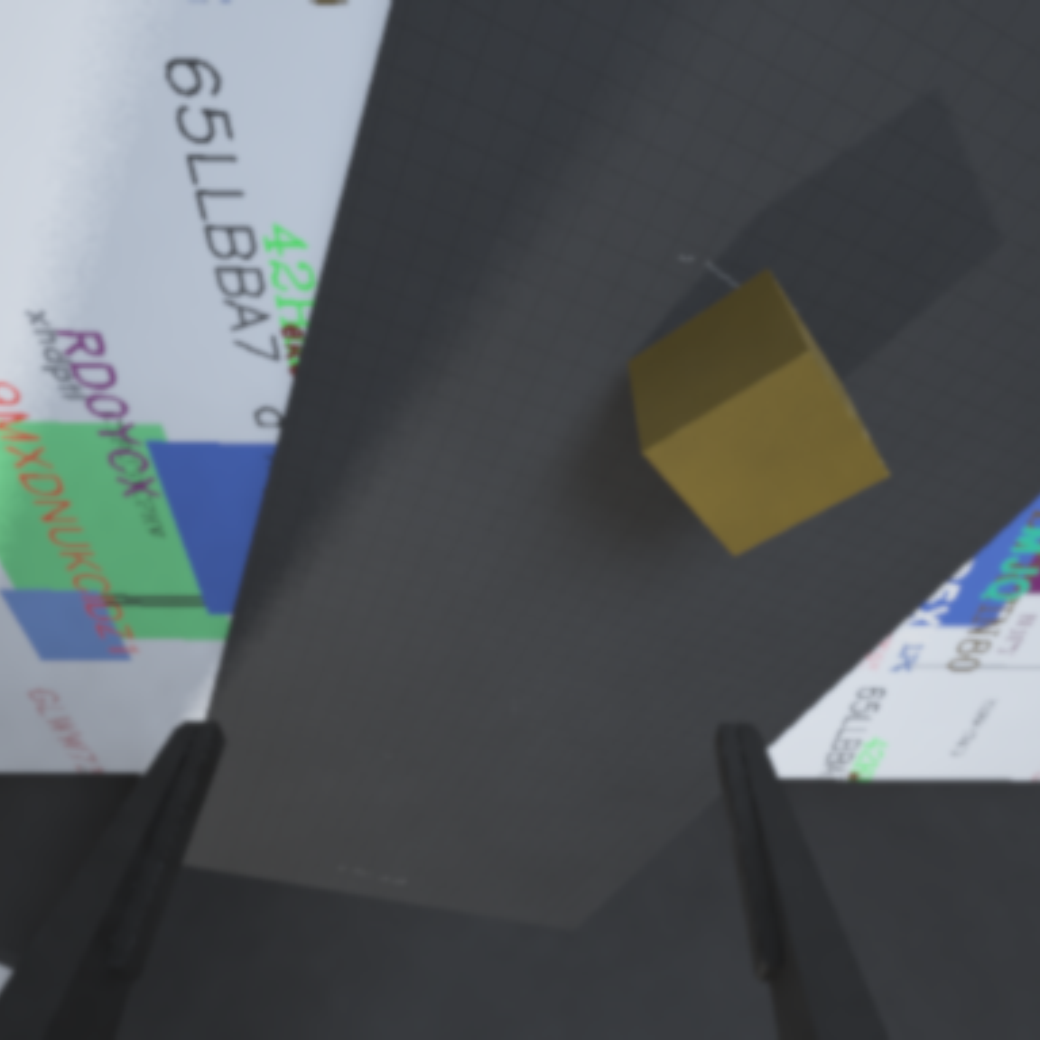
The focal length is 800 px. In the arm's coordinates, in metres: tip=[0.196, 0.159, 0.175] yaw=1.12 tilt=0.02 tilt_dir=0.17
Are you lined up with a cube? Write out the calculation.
Cube: pixel (751, 418)
Where the gripper would land: (505, 301)
Offset right in the image: about 0.055 m
Offset up in the image: about -0.007 m
Image right, in the arm's axes = (cos(yaw), sin(yaw)) = (cos(1.12), sin(1.12)) = (0.436, 0.900)
Image up, in the arm's axes = (-sin(yaw), cos(yaw)) = (-0.900, 0.436)
Move = offset right * image right + offset up * image up = 0.055 * (0.436, 0.900) + (-0.007) * (-0.900, 0.436) = (0.030, 0.046) m
Target = tip + move = (0.196, 0.159) + (0.030, 0.046) = (0.226, 0.205) m
Length of the move = sqrt(0.030^2 + 0.046^2) = 0.055 m
Lined up (within 0.02 m)? 0.055 >= 0.02, so no
